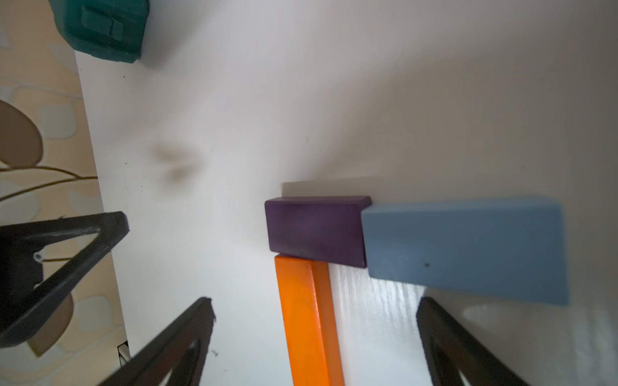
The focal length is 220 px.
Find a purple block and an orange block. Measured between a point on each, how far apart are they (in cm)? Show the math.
Purple block: pixel (316, 230), depth ≈ 11.2 cm
Orange block: pixel (308, 317), depth ≈ 12.4 cm
Difference across the image ≈ 4.9 cm
Depth difference = 12.4 − 11.2 = 1.2 cm
Total distance = √(difference across the image² + depth difference²) = √(4.9² + 1.2²) = 5.0 cm
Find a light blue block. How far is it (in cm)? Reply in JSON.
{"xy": [464, 247], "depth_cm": 7.7}
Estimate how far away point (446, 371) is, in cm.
8.0
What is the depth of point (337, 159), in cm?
11.5
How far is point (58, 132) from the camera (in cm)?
40.7
